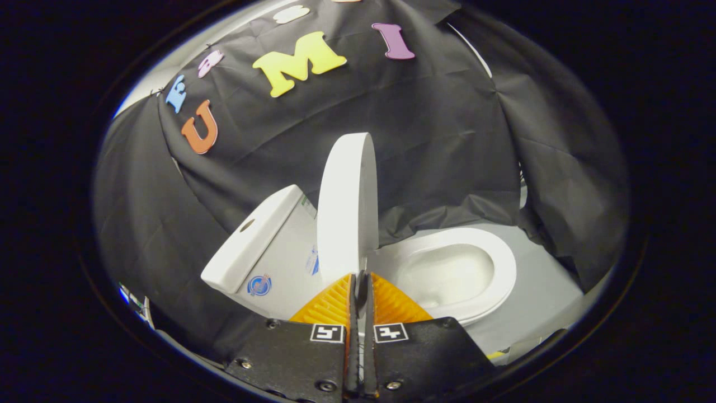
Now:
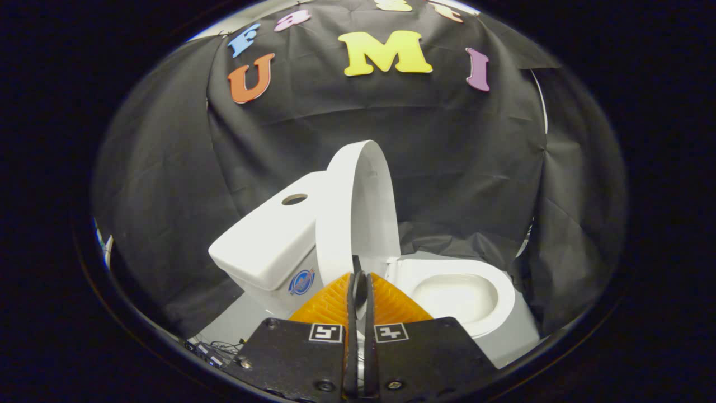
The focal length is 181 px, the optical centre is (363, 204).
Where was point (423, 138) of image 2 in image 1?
[370, 125]
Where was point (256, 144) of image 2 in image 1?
[232, 184]
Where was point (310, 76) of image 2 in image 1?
[246, 110]
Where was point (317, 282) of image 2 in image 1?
[283, 284]
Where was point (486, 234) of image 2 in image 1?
[479, 193]
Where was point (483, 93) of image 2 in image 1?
[410, 60]
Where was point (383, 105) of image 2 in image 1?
[318, 110]
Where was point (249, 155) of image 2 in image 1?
[231, 195]
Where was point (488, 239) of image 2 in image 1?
[483, 198]
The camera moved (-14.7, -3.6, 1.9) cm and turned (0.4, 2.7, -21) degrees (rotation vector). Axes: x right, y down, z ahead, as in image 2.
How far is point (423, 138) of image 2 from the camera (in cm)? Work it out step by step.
Same point in image 1: (370, 125)
Lens distortion: too large to triangulate
Depth: about 83.1 cm
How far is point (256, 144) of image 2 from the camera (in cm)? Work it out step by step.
Same point in image 1: (232, 184)
Lens distortion: too large to triangulate
Depth: about 88.9 cm
